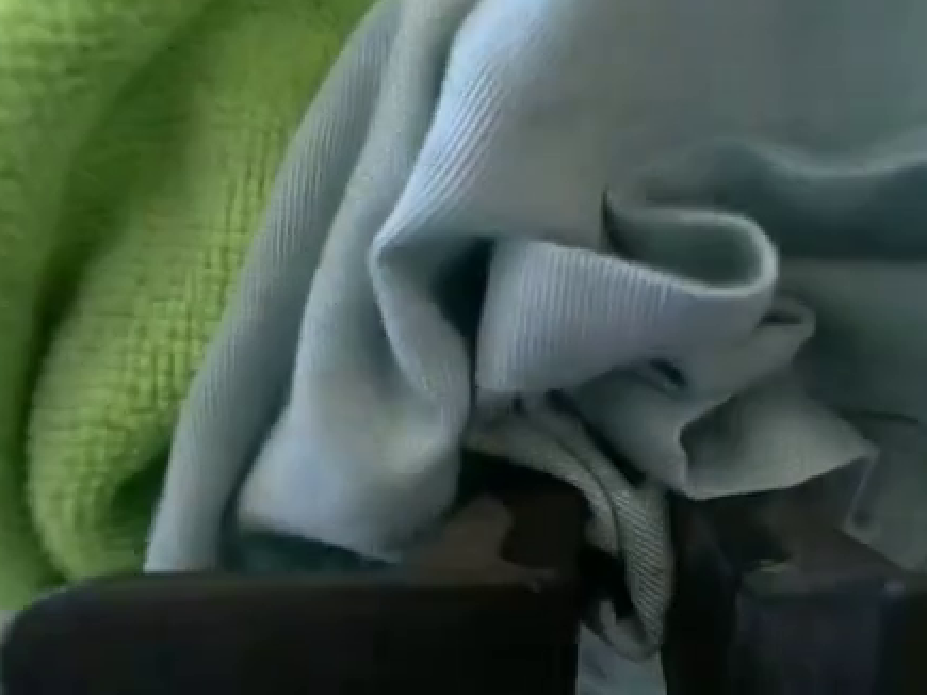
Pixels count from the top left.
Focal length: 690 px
To centre the lime green towel @ (75, 248) in view, should the wrist camera pan left or right?
left
If the arm reached for the image centre instead of the lime green towel @ (75, 248), which way would it be off from the lime green towel @ (75, 248), left or right?
right
Sharing only one half of the picture, left or right, which half would mostly show the mint towel @ (757, 205)?
right
